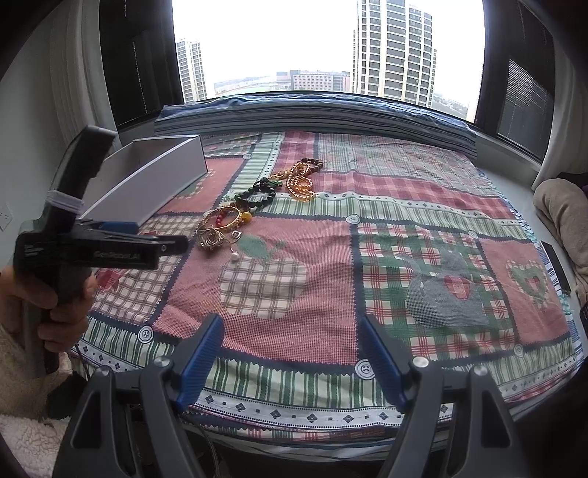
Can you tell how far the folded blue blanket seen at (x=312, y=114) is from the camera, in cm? 61.1cm
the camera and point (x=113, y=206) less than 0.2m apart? no
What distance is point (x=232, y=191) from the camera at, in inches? 16.9in
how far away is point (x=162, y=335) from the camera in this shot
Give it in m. 0.221m
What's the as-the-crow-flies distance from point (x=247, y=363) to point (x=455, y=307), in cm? 26.0cm
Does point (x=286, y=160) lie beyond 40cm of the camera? yes
